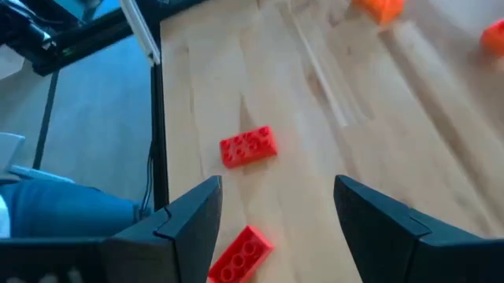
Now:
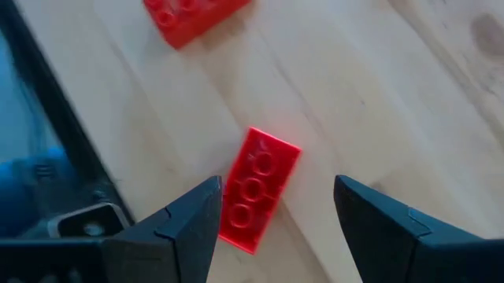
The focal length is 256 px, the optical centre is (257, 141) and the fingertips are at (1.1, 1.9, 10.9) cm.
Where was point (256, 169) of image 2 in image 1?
[242, 250]
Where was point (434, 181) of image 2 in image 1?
out of view
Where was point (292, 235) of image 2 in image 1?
out of view
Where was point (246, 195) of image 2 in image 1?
[233, 263]
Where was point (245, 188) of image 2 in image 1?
[234, 259]
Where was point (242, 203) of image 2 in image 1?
[229, 267]
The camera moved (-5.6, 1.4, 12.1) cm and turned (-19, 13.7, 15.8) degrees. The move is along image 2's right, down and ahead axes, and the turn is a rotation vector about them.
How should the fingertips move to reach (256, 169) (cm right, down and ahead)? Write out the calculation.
In image 1: (242, 250)
Lens distortion: small
Without the rotation = (242, 250) rotated by (19, -13.7, -15.8) degrees = (201, 170)
Disparity in x = 201 - 256 = -55 px
Pixels from centre = 201 - 257 = -56 px
Depth = (focal length * move right - pixels from centre * move ahead) / disparity = (256 * (-5.6) - (-56) * 12.1) / (-55) = (-1433.6 - (-677.6)) / (-55) = -756 / (-55) = 13.7 cm
Right of the camera = (x - centre x) * depth / focal length = (256 - 257) * 13.7 / 256 = -0.1 cm
Down from the camera = (y - centre y) * depth / focal length = (169 - 141) * 13.7 / 256 = 1.5 cm
Offset = (right, down, depth) - fingertips = (-0.1, 1.5, 13.7) - (1.1, 1.9, 10.9) = (-1.2, -0.4, 2.8) cm
Would closing now pinch that exact spot? no
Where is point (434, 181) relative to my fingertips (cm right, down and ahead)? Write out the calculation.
In image 1: out of view, so can't triangulate
Estimated depth: about 14.9 cm
Right of the camera = (x - centre x) * depth / focal length = (434 - 257) * 14.9 / 256 = 10.3 cm
Down from the camera = (y - centre y) * depth / focal length = (181 - 141) * 14.9 / 256 = 2.3 cm
Offset = (right, down, depth) - fingertips = (10.3, 2.3, 14.9) - (1.1, 1.9, 10.9) = (9.2, 0.4, 4.0) cm
Would closing now pinch that exact spot? no
